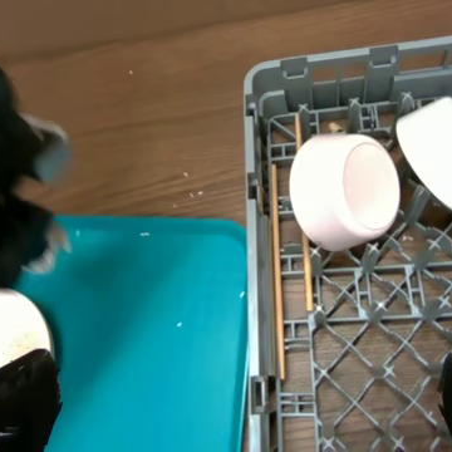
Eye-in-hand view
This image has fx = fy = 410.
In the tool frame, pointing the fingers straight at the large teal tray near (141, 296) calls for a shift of 13.2 cm to the left and 20.9 cm down.
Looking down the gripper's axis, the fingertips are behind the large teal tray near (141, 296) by 33.2 cm.
